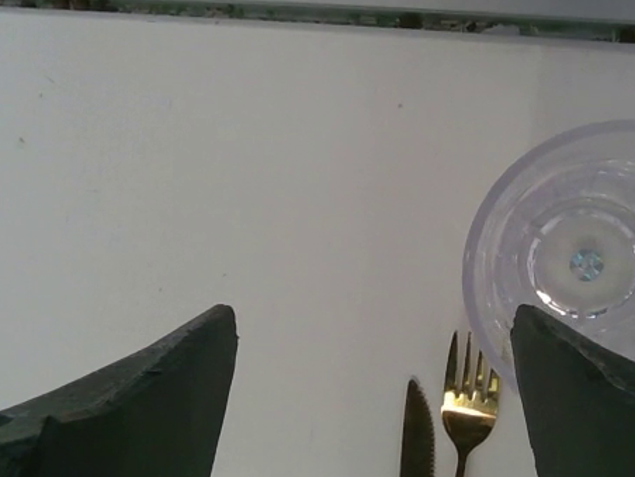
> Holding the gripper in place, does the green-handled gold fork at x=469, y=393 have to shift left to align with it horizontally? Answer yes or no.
yes
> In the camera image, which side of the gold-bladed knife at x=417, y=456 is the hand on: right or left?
left
